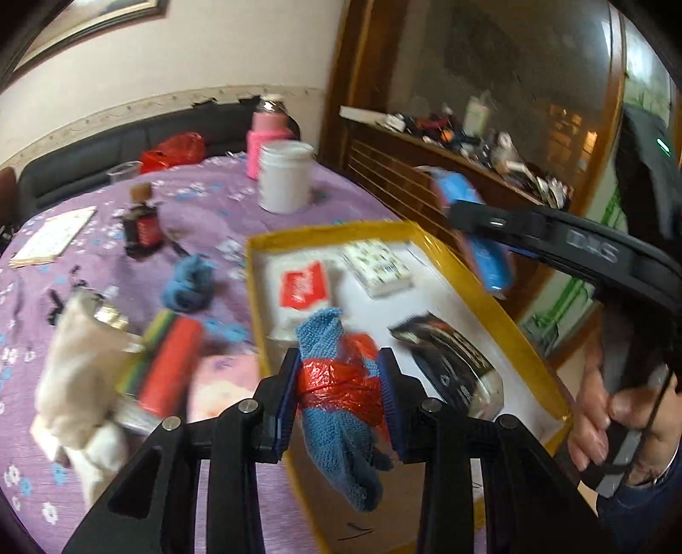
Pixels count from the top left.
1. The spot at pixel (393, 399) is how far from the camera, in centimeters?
8.2
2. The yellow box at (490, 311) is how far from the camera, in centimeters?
25.2
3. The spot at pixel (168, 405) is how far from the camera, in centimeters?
13.1
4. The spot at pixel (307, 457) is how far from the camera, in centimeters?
15.3
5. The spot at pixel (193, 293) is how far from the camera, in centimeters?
21.8
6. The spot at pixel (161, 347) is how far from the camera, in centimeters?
15.3
